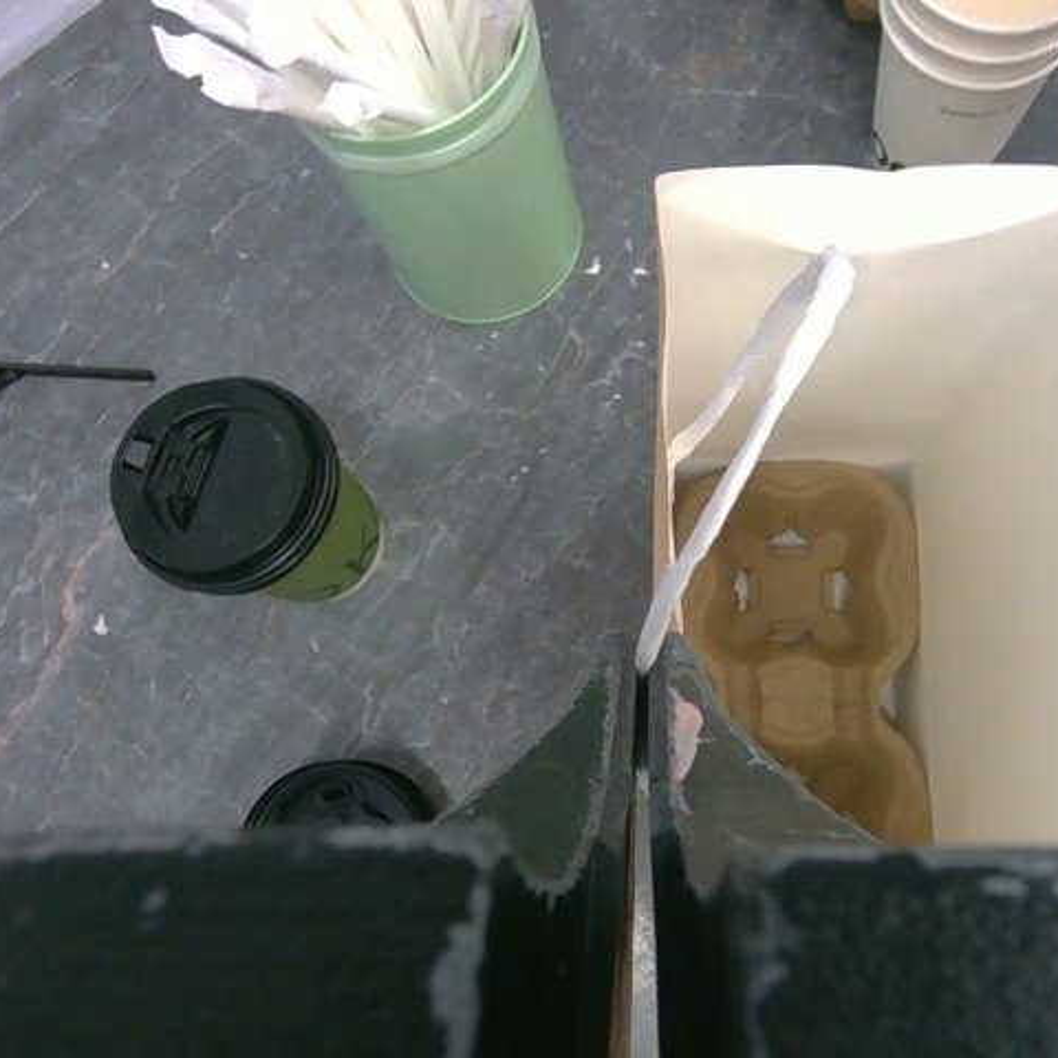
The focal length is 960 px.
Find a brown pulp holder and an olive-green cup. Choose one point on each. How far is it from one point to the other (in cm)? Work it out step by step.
Brown pulp holder: pixel (801, 640), depth ~ 39.4 cm
Olive-green cup: pixel (463, 192), depth ~ 40.2 cm
Gap in the image plane ~ 23.5 cm
Depth gap = 40.2 - 39.4 = 0.8 cm
Straight-line distance = sqrt(gap in the image plane**2 + depth gap**2) = sqrt(23.5**2 + 0.8**2) = 23.5 cm
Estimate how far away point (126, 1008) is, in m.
0.030
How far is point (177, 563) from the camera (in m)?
0.362
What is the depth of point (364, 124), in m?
0.359
